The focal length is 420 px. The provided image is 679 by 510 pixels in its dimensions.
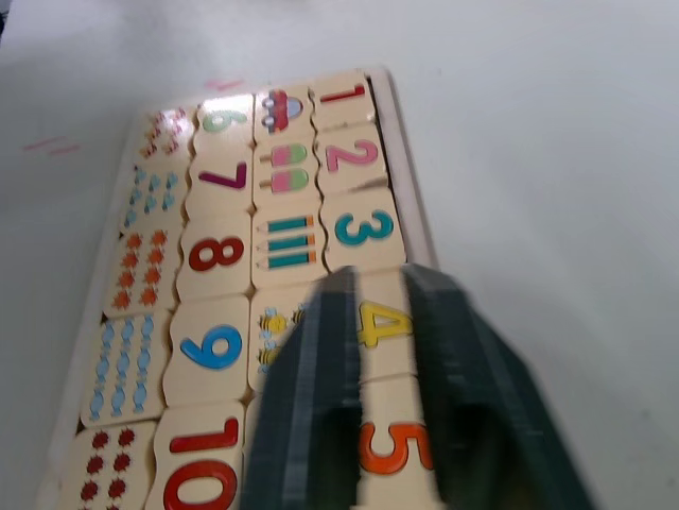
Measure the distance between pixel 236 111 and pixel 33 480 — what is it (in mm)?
161

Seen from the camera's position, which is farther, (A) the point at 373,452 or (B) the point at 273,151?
(B) the point at 273,151

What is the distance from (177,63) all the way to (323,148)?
0.382 ft

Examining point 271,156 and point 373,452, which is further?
point 271,156

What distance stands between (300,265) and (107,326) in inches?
2.84

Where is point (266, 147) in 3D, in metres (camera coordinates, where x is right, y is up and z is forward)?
(-0.031, 0.046, 0.181)

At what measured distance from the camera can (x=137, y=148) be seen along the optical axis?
0.20m

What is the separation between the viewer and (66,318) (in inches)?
6.06

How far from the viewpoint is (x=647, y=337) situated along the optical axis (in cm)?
12.4

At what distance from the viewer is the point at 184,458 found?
0.395ft

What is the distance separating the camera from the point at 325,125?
0.600ft

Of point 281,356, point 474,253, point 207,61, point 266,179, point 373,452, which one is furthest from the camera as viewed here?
point 207,61

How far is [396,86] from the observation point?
0.635 ft

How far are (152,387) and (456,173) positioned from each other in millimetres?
133

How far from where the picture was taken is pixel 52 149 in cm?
20.7

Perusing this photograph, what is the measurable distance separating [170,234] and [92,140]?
0.09 meters

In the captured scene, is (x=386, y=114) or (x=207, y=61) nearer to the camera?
(x=386, y=114)

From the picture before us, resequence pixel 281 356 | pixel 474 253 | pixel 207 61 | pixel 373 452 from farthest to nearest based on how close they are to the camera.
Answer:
pixel 207 61 → pixel 474 253 → pixel 373 452 → pixel 281 356

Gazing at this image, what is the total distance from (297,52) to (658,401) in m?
0.21

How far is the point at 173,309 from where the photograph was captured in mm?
146

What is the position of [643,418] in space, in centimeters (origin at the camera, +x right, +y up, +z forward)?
(8.4, -4.5, 11.3)

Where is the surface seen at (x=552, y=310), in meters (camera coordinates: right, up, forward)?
(0.068, -0.018, 0.131)

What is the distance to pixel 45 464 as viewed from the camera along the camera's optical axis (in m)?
0.13
